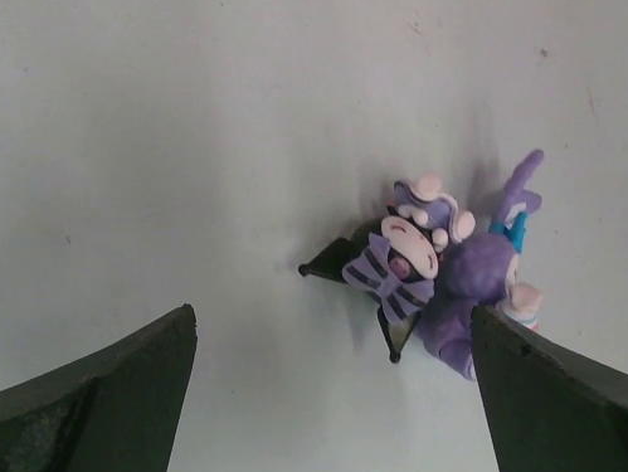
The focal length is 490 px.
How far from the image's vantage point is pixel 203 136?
7.39 inches

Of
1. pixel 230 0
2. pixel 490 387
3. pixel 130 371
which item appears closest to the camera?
pixel 130 371

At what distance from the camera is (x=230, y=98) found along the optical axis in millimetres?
192

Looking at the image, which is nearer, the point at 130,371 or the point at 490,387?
the point at 130,371

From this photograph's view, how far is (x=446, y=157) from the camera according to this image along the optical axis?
21.7 cm

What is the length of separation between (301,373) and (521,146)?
0.478 feet

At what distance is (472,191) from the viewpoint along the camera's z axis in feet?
0.718

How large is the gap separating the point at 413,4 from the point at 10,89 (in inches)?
6.39

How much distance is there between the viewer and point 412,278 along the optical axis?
17.3 centimetres

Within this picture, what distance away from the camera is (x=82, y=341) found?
0.169 meters

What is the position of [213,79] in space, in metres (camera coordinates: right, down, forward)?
(-0.038, -0.059, 0.191)

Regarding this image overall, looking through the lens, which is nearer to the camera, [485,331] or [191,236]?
[485,331]

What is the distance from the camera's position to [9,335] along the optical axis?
0.163m

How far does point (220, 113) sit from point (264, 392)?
0.107m

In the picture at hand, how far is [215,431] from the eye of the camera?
0.178m

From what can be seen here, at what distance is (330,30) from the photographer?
0.207 meters

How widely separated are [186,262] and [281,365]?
5.3cm

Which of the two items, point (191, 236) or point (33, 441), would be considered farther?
point (191, 236)

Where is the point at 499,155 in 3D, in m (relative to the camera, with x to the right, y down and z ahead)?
(0.086, -0.037, 0.225)

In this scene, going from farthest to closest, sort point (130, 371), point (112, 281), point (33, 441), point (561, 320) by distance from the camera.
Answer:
point (561, 320)
point (112, 281)
point (130, 371)
point (33, 441)

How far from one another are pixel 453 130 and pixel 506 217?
48 mm

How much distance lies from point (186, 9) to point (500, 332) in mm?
161

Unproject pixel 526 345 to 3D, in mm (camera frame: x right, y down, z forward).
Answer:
(47, 24, 105)
